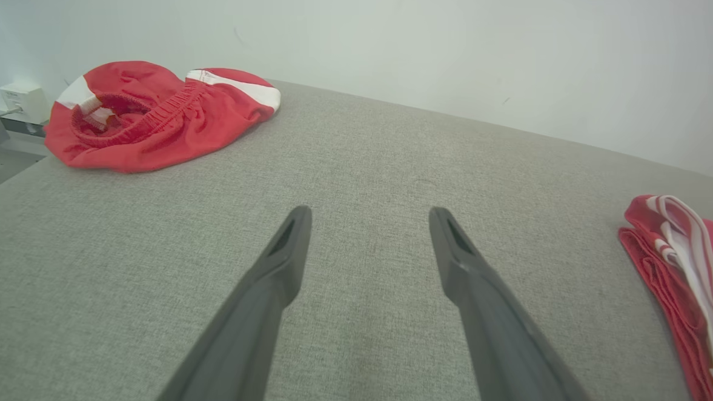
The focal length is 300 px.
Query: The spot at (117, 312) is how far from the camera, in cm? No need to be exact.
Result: The depth is 17 centimetres.
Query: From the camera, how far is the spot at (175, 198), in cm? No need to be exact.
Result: Roughly 23 centimetres from the viewpoint.
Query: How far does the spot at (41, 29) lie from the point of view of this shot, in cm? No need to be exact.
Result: It's roughly 65 centimetres from the lens.
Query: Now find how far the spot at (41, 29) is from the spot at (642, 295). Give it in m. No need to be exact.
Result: I get 1.15 metres.
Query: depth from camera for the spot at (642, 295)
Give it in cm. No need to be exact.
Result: 21 centimetres from the camera.
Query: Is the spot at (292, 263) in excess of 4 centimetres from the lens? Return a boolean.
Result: true
